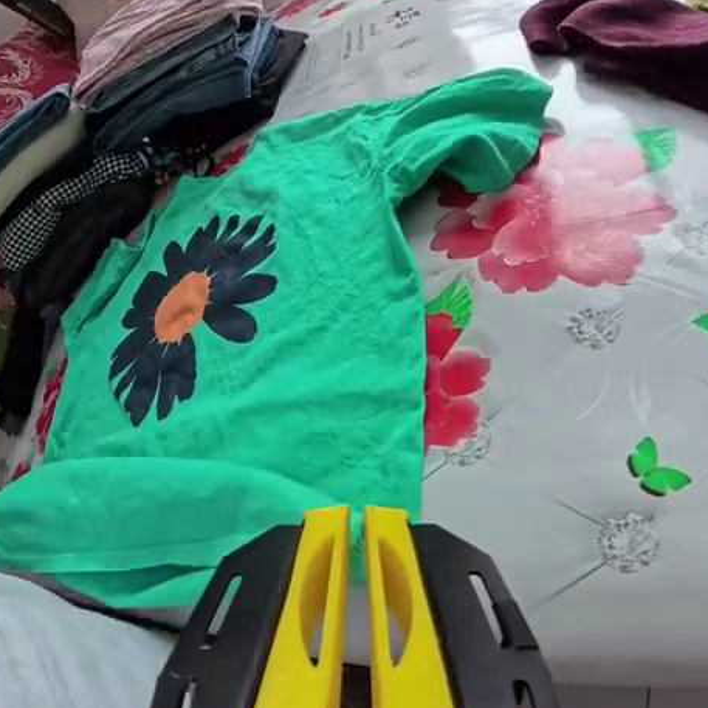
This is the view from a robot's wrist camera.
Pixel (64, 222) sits 95.3 centimeters from the camera.
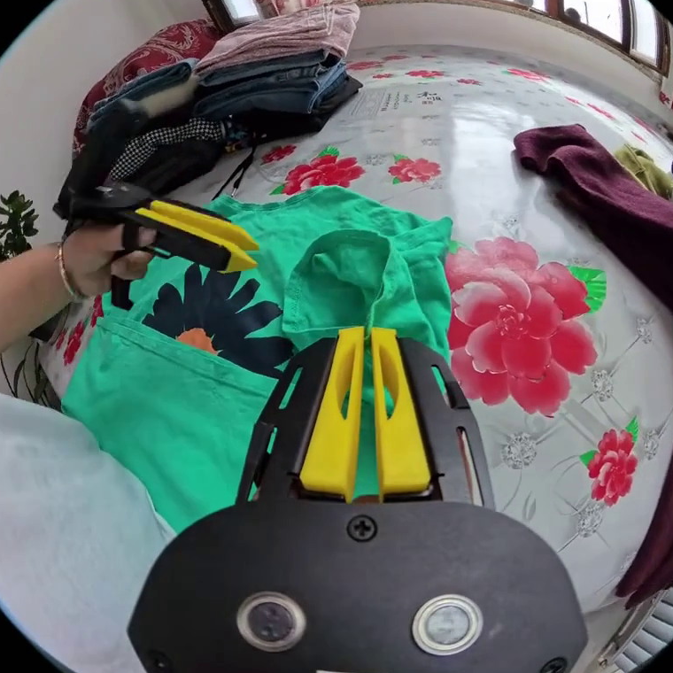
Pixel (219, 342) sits 35.3 centimeters from the camera.
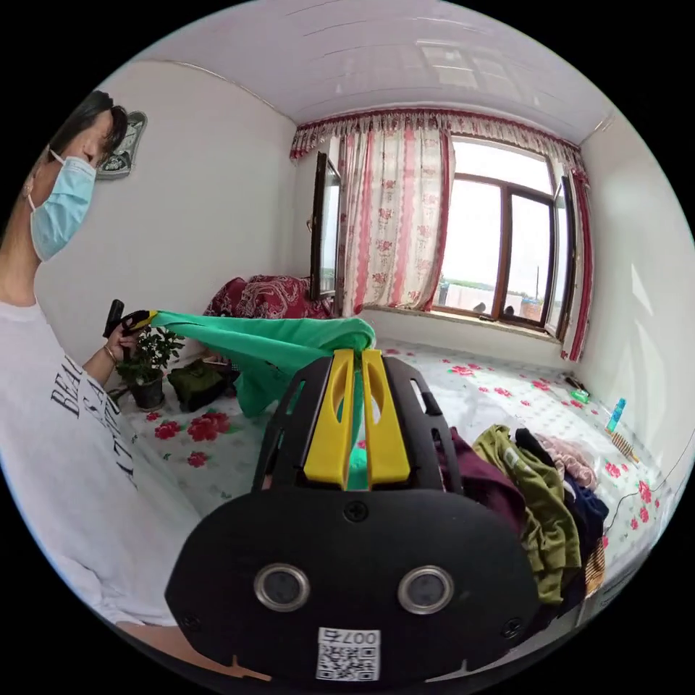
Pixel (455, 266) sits 215.2 centimeters from the camera.
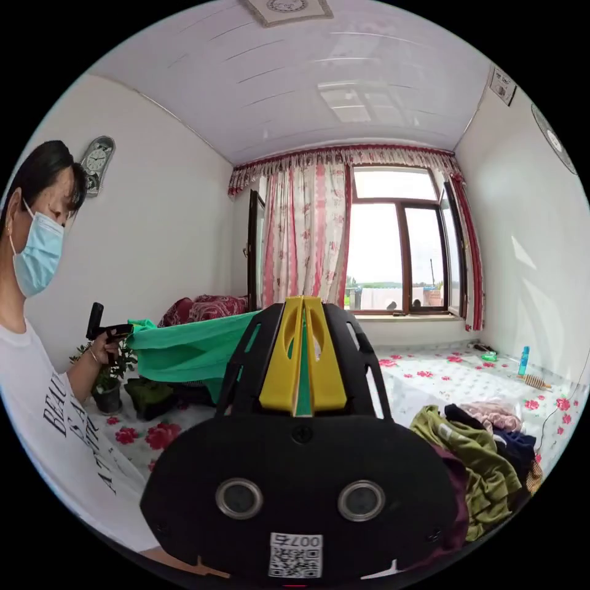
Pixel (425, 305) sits 225.0 centimeters from the camera.
